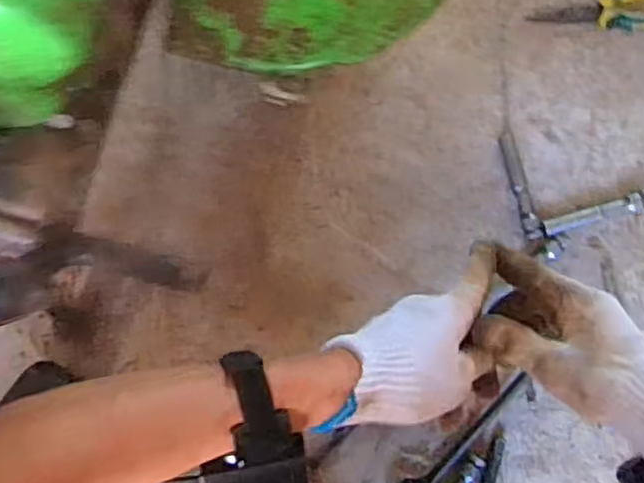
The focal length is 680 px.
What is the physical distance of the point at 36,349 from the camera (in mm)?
812

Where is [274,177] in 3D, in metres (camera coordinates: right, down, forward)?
(-0.060, -0.080, 0.851)

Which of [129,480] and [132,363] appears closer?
[129,480]

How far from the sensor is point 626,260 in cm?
86.5

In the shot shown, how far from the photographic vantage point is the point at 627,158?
2.927 feet

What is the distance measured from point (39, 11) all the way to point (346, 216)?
0.580 metres

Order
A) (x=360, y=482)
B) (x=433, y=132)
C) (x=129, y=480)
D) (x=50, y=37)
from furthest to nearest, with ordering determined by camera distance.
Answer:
(x=433, y=132) → (x=360, y=482) → (x=129, y=480) → (x=50, y=37)

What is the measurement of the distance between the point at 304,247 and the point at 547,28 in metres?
0.456

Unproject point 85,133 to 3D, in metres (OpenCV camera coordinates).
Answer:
(-0.166, -0.076, 0.476)

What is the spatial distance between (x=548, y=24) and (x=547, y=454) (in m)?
0.567

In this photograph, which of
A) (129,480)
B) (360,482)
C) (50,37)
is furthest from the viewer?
(360,482)

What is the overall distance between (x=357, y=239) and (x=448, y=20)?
31.7 cm

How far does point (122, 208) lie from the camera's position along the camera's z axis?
0.850 meters

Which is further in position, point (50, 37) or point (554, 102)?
point (554, 102)

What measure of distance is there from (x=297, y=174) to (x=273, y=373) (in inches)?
11.85

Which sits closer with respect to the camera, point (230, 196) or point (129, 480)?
point (129, 480)

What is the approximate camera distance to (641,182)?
885 millimetres

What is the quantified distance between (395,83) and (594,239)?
325mm

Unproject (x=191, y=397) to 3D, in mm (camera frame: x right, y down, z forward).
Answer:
(-76, 90, 394)

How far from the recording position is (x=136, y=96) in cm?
83.7

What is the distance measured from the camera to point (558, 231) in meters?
0.853

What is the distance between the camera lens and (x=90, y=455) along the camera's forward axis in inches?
14.01

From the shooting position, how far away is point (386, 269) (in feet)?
2.781
